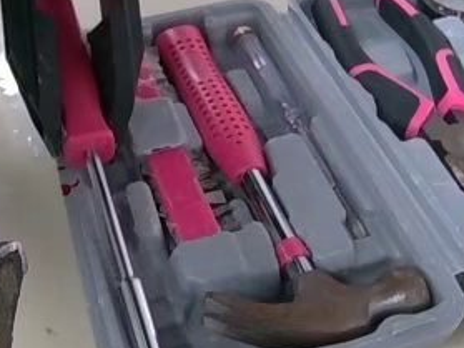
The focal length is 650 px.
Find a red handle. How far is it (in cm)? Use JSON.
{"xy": [228, 135], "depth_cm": 26.0}
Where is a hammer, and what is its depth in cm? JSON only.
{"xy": [328, 310], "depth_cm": 20.6}
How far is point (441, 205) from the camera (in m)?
0.236
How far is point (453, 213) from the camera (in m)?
0.234
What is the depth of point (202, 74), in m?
0.286
